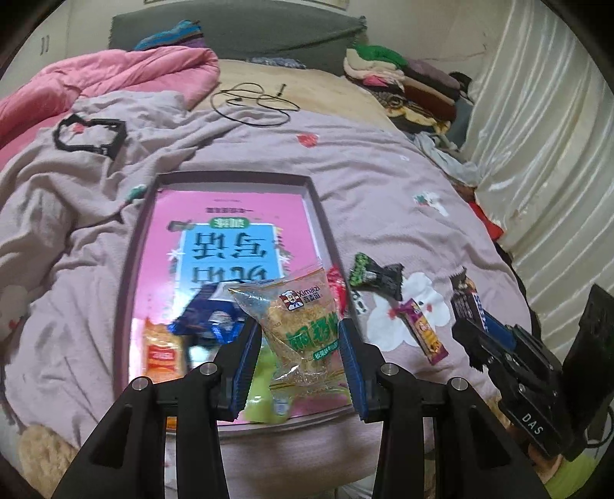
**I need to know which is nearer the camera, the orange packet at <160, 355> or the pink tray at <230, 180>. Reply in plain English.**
Checking the orange packet at <160, 355> against the pink tray at <230, 180>, the one with less depth is the orange packet.

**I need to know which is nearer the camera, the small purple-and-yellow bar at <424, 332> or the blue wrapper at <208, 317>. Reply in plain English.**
Checking the small purple-and-yellow bar at <424, 332> against the blue wrapper at <208, 317>, the one with less depth is the blue wrapper.

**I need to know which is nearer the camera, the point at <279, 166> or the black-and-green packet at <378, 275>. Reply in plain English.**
Checking the point at <279, 166> against the black-and-green packet at <378, 275>, the one with less depth is the black-and-green packet at <378, 275>.

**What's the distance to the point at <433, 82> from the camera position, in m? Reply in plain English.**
The camera sees the point at <433, 82> at a depth of 1.184 metres.

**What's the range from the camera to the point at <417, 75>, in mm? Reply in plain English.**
Relative to the camera, the point at <417, 75> sits at a depth of 1179 millimetres.

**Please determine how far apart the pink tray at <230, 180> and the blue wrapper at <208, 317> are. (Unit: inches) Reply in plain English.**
The distance from the pink tray at <230, 180> to the blue wrapper at <208, 317> is 8.4 inches.

